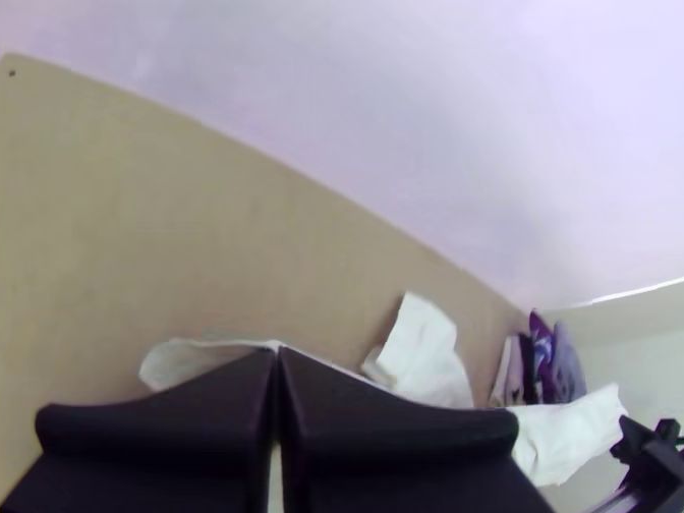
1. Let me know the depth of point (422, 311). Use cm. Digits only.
46.7
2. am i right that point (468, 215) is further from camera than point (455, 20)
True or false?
True.
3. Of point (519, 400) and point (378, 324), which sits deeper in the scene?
point (519, 400)
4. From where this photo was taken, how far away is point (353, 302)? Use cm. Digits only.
39.2
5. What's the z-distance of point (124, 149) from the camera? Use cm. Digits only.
25.4
